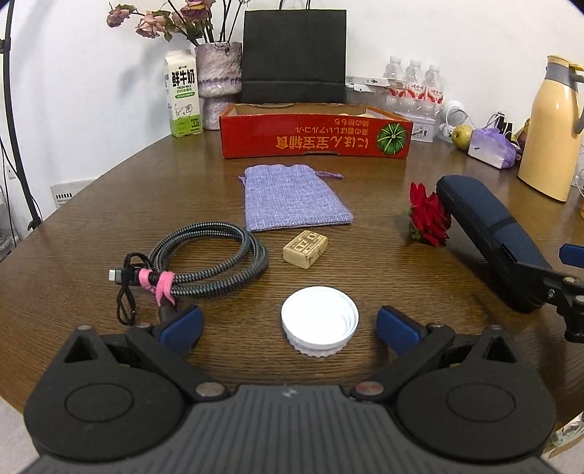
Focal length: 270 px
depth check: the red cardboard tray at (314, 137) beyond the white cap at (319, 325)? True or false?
true
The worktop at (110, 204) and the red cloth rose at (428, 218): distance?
My estimate is 36.0 cm.
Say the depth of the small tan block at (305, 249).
Somewhere near 19.4 cm.
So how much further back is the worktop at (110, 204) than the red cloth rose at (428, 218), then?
8.8 cm behind.
